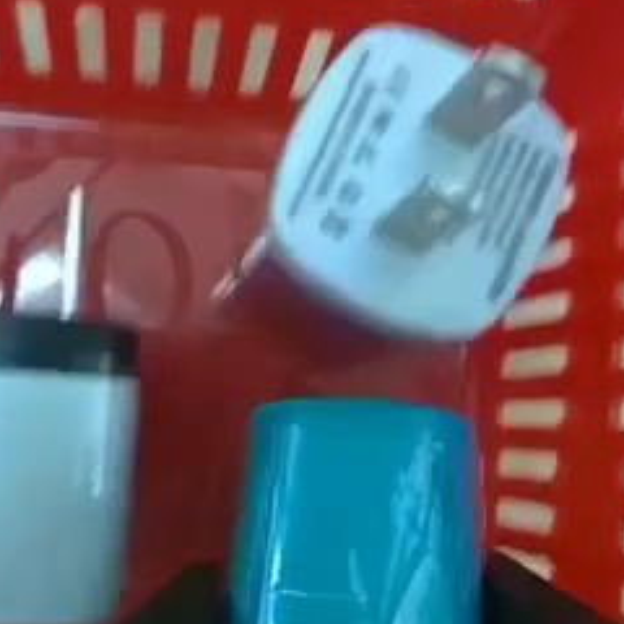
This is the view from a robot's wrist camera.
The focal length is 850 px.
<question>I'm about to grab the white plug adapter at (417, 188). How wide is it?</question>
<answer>2.9 cm.</answer>
